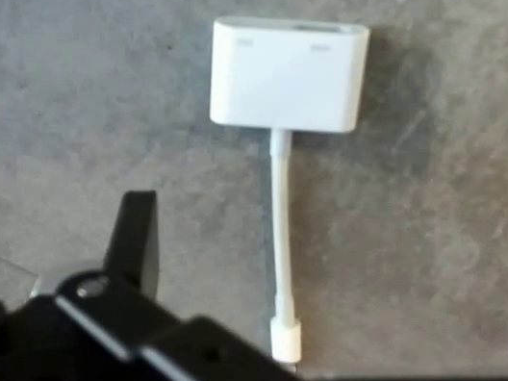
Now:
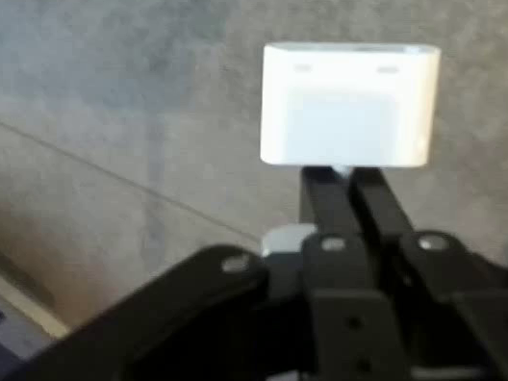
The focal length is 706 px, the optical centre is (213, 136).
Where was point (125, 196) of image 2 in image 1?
hidden
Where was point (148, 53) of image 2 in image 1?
[202, 216]
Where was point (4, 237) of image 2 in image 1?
out of view
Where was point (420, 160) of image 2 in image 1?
moved
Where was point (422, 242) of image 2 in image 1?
on the gripper
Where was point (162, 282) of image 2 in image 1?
on the gripper
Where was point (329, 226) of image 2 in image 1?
on the gripper
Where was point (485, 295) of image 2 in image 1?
on the gripper
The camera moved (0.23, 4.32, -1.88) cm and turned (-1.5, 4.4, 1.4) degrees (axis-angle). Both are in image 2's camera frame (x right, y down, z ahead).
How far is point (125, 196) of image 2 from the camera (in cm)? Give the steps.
Same point in image 1: hidden, so can't triangulate
Depth by eye ≈ 24.3 cm
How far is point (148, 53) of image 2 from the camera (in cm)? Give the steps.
Same point in image 1: (202, 216)
Lens distortion: small
Corrected for the turn = (202, 216) rotated by (1.5, -4.4, -1.4) degrees = (149, 199)
Parallax in y = 199 - 53 = 146 px
Pixels from centre = 199 - 136 = 63 px
Depth = (focal length · move down - pixels from centre · move ahead) / parallax = (706 · 4.32 - 63 · (-1.88)) / 146 = (3049.92 - (-118.44)) / 146 = 3168.36 / 146 = 21.7 cm
